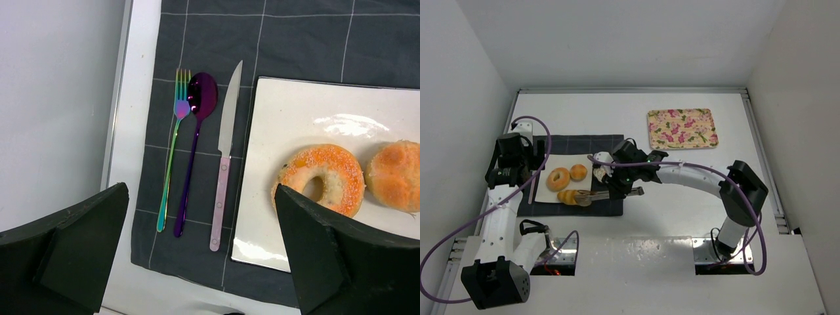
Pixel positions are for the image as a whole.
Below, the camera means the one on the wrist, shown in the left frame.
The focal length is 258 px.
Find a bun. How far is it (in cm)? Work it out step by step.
Location: (395, 173)
Opposite edges: (392, 143), (392, 207)
Apparent span = 207 - 143 = 64 px
Real span ~ 6.1 cm
Distance from the camera = focal length * real span / apparent span = 258 * 6.1 / 64 = 24.6 cm
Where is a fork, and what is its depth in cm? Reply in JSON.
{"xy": [172, 145], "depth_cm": 33.5}
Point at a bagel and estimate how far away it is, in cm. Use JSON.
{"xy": [323, 177], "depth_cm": 26.0}
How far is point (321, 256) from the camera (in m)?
0.09
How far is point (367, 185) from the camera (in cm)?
25.8
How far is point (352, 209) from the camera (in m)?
0.25
